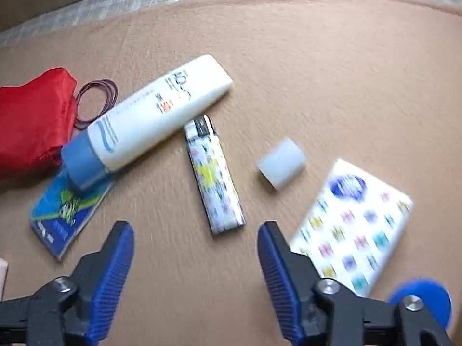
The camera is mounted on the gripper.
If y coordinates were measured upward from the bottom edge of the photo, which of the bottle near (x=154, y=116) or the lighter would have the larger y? the bottle
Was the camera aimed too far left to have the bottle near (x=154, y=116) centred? no
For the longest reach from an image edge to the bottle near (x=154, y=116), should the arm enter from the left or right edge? right
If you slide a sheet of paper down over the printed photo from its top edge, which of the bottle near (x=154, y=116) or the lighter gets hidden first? the bottle
